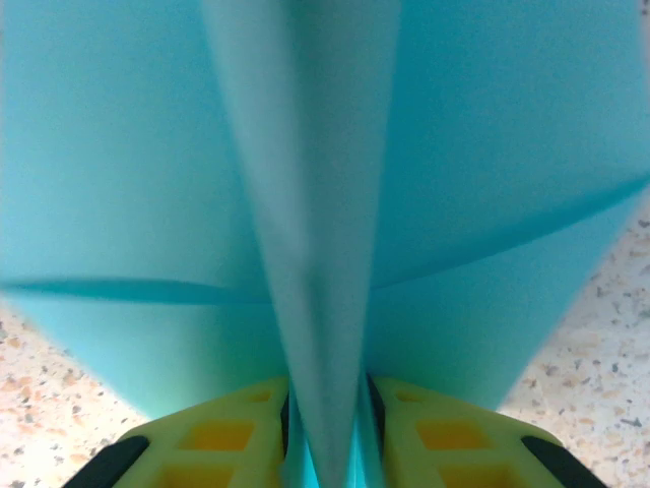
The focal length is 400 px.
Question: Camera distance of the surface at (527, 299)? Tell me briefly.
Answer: Maybe 3.3 in.

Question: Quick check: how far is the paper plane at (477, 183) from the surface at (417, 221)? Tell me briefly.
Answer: About 0.5 in.

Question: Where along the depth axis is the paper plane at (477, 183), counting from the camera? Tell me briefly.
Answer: About 3.0 in.

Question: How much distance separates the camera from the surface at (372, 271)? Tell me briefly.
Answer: It's 3.3 in away.

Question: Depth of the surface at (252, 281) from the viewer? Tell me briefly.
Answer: It's 3.3 in away.

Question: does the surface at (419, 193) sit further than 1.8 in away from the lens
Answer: yes

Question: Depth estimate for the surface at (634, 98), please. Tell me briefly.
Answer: Roughly 2.8 in from the viewpoint.

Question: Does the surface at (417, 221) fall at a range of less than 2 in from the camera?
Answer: no

